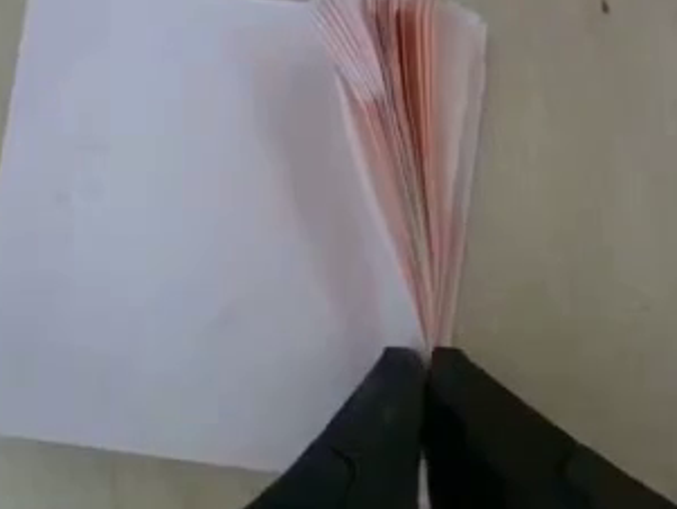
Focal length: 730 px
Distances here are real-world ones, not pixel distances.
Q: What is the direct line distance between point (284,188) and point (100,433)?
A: Approximately 5.1 centimetres
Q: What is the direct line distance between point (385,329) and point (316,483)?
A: Approximately 5.0 centimetres
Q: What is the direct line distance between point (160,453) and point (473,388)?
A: Approximately 5.6 centimetres
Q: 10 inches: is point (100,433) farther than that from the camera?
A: No
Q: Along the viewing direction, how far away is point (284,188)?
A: Approximately 12.0 centimetres
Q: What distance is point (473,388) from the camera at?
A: Approximately 8.9 centimetres
